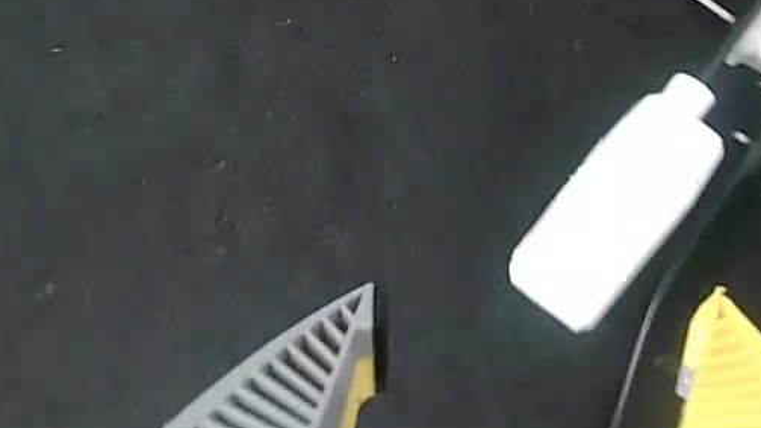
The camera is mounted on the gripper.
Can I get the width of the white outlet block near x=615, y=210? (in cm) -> 2.1 centimetres
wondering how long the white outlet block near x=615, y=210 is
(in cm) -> 5.4 centimetres
